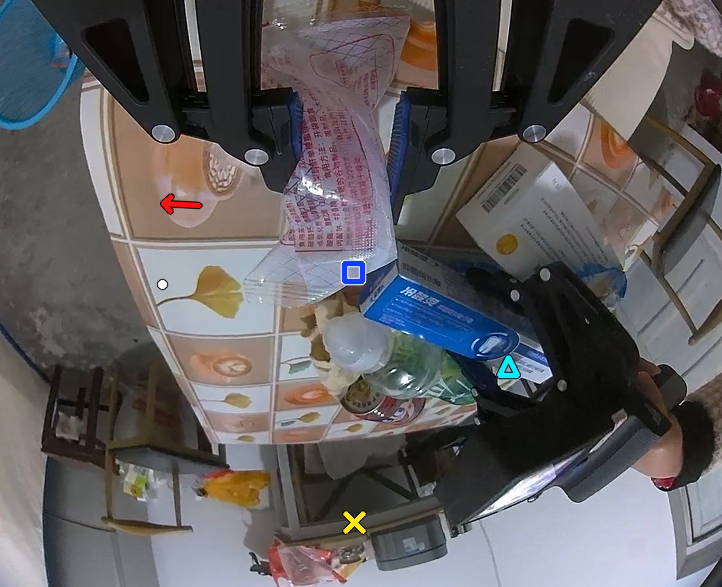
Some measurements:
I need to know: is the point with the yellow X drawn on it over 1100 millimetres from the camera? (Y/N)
N.
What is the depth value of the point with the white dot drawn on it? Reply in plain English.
In camera coordinates, the point with the white dot drawn on it has a depth of 169 millimetres.
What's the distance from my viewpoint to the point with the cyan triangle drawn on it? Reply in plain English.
The point with the cyan triangle drawn on it is at a depth of 246 millimetres.
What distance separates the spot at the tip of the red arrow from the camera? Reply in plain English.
The distance from the camera to the spot at the tip of the red arrow is 128 millimetres.
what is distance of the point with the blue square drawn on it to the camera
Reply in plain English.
The camera's distance to the point with the blue square drawn on it comes out to 110 millimetres.
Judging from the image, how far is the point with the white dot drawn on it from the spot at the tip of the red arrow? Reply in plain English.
A string stretched from the point with the white dot drawn on it to the spot at the tip of the red arrow would measure 64 millimetres.
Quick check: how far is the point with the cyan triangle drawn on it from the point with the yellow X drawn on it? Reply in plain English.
From the point with the cyan triangle drawn on it to the point with the yellow X drawn on it it is 821 millimetres.
